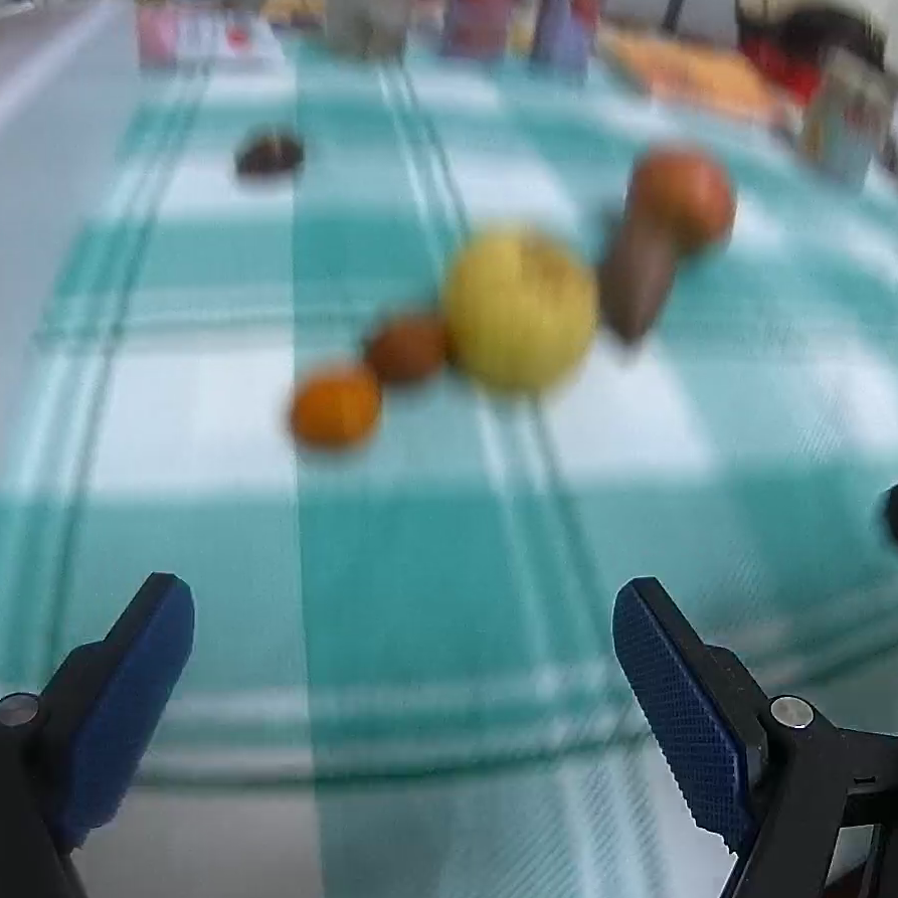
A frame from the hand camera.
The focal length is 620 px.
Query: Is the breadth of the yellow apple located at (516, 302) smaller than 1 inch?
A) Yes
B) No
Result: B
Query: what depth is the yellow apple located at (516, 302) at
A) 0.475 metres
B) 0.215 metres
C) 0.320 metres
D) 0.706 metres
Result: B
